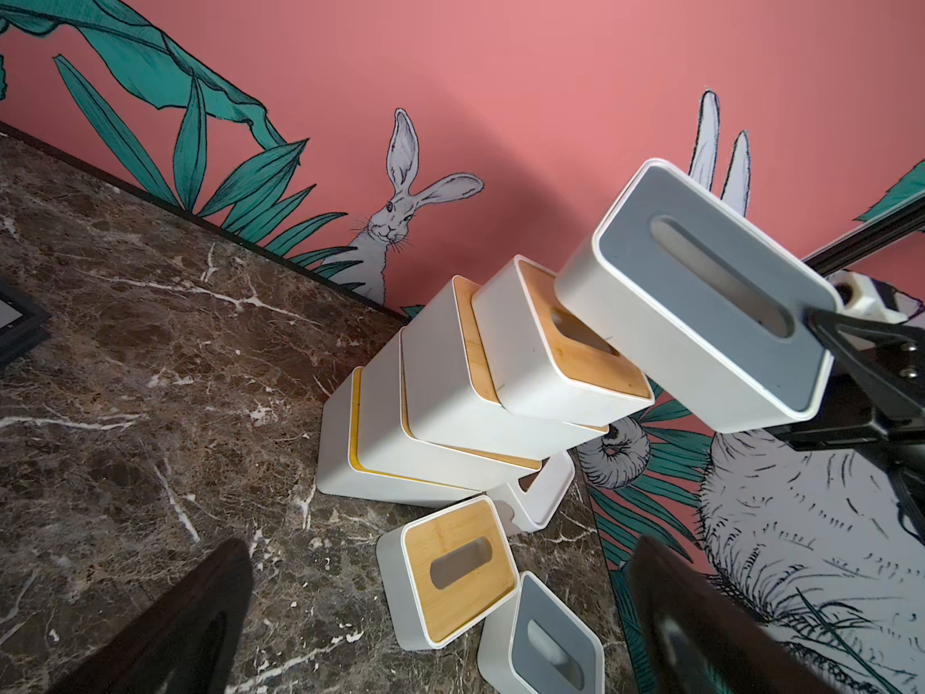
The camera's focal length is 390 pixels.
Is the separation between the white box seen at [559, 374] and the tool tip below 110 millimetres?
No

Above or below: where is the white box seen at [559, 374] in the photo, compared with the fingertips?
Above

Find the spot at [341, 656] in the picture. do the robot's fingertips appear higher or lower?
Higher

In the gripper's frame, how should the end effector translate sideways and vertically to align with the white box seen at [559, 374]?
Right by 92 millimetres and down by 66 millimetres

